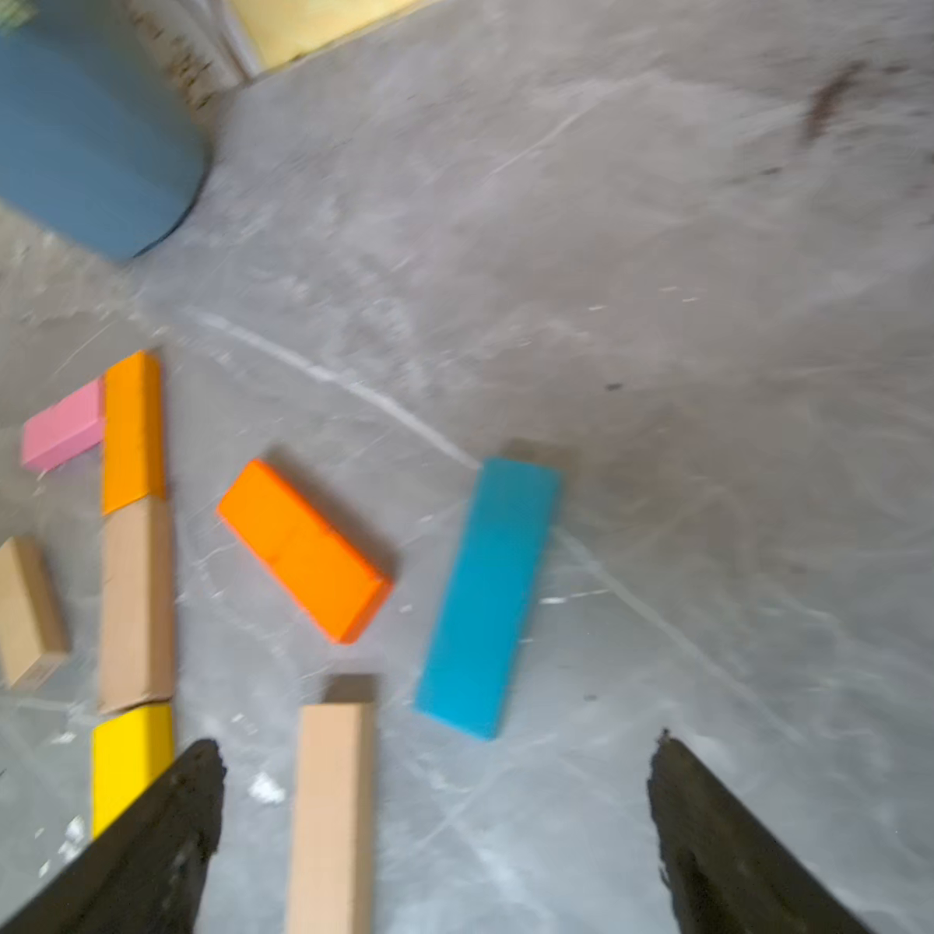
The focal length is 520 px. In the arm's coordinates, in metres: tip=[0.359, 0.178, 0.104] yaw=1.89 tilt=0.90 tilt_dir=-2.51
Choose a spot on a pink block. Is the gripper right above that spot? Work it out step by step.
Pink block: pixel (63, 433)
Spot straight below the gripper: (532, 735)
Offset right in the image ≈ -0.255 m
Offset up in the image ≈ 0.140 m
Image right, in the arm's axes = (cos(yaw), sin(yaw)) = (cos(1.89), sin(1.89)) = (-0.314, 0.949)
Image up, in the arm's axes = (-sin(yaw), cos(yaw)) = (-0.949, -0.314)
Move = offset right × image right + offset up × image up = -0.255 × (-0.314, 0.949) + 0.140 × (-0.949, -0.314) = (-0.053, -0.286) m
New position = tip + move = (0.359, 0.178) + (-0.053, -0.286) = (0.306, -0.108) m
Length of the move = √((-0.053)² + (-0.286)²) = 0.291 m
Lined up (within 0.02 m)? 0.291 ≥ 0.02, so no
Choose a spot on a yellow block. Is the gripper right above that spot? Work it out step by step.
Yellow block: pixel (136, 737)
Spot straight below the gripper: (532, 735)
Offset right in the image ≈ -0.162 m
Offset up in the image ≈ -0.005 m
Image right, in the arm's axes = (cos(yaw), sin(yaw)) = (cos(1.89), sin(1.89)) = (-0.314, 0.949)
Image up, in the arm's axes = (-sin(yaw), cos(yaw)) = (-0.949, -0.314)
Move = offset right × image right + offset up × image up = -0.162 × (-0.314, 0.949) + (-0.005) × (-0.949, -0.314) = (0.056, -0.152) m
New position = tip + move = (0.359, 0.178) + (0.056, -0.152) = (0.415, 0.026) m
Length of the move = √(0.056² + (-0.152)²) = 0.162 m
Lined up (within 0.02 m)? 0.162 ≥ 0.02, so no
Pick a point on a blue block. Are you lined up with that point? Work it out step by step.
Blue block: pixel (468, 666)
Spot straight below the gripper: (532, 735)
Offset right in the image ≈ -0.017 m
Offset up in the image ≈ 0.021 m
Image right, in the arm's axes = (cos(yaw), sin(yaw)) = (cos(1.89), sin(1.89)) = (-0.314, 0.949)
Image up, in the arm's axes = (-sin(yaw), cos(yaw)) = (-0.949, -0.314)
Move = offset right × image right + offset up × image up = -0.017 × (-0.314, 0.949) + 0.021 × (-0.949, -0.314) = (-0.015, -0.023) m
New position = tip + move = (0.359, 0.178) + (-0.015, -0.023) = (0.344, 0.155) m
Length of the move = √((-0.015)² + (-0.023)²) = 0.027 m
Lined up (within 0.02 m)? 0.027 ≥ 0.02, so no
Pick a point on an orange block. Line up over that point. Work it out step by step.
Orange block: pixel (312, 559)
Spot straight below the gripper: (532, 735)
Offset right in the image ≈ -0.082 m
Offset up in the image ≈ 0.060 m
Image right, in the arm's axes = (cos(yaw), sin(yaw)) = (cos(1.89), sin(1.89)) = (-0.314, 0.949)
Image up, in the arm's axes = (-sin(yaw), cos(yaw)) = (-0.949, -0.314)
Move = offset right × image right + offset up × image up = -0.082 × (-0.314, 0.949) + 0.060 × (-0.949, -0.314) = (-0.031, -0.097) m
New position = tip + move = (0.359, 0.178) + (-0.031, -0.097) = (0.328, 0.081) m
Length of the move = √((-0.031)² + (-0.097)²) = 0.102 m
Lined up before moving (within 0.02 m)? 0.102 ≥ 0.02, so no
